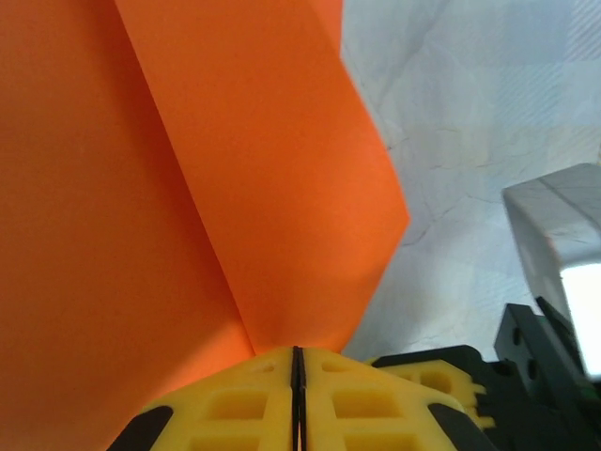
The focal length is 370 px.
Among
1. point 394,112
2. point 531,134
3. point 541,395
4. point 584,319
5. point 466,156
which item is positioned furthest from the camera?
point 531,134

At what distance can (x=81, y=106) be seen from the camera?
68mm

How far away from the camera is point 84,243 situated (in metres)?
0.07

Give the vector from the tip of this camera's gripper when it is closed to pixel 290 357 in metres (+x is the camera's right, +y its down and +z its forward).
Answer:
(-0.002, -0.006, -0.011)

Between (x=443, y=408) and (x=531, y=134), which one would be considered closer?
(x=443, y=408)

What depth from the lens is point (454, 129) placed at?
0.17 metres

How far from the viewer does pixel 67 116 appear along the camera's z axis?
0.220ft

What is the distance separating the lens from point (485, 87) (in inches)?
7.47

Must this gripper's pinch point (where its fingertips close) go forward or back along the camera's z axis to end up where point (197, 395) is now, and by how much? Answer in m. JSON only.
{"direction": "back", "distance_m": 0.027}

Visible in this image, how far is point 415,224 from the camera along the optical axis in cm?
16.8

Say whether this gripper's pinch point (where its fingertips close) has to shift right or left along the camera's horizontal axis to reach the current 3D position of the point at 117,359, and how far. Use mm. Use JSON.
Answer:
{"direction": "left", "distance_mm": 41}

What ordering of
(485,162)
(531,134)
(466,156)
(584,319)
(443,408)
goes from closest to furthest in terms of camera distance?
1. (443,408)
2. (584,319)
3. (466,156)
4. (485,162)
5. (531,134)

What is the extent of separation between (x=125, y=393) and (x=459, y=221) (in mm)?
180

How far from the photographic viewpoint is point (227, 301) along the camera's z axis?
101 millimetres

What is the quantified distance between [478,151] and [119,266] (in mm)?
191

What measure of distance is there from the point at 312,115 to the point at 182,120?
39 mm

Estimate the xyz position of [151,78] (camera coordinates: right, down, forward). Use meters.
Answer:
(-0.029, -0.030, 0.075)

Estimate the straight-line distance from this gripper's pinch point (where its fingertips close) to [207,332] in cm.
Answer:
2.6

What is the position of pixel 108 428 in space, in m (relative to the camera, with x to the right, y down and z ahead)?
(-0.043, 0.047, 0.085)

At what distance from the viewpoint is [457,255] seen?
0.692 ft

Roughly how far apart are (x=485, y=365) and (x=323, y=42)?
115mm

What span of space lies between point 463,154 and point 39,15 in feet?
0.59

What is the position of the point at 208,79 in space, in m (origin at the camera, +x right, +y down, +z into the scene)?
(-0.019, -0.033, 0.082)

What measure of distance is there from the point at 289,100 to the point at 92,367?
0.262ft

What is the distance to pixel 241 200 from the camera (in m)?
0.10

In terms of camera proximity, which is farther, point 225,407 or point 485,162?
point 485,162

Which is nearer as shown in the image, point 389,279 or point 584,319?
point 584,319
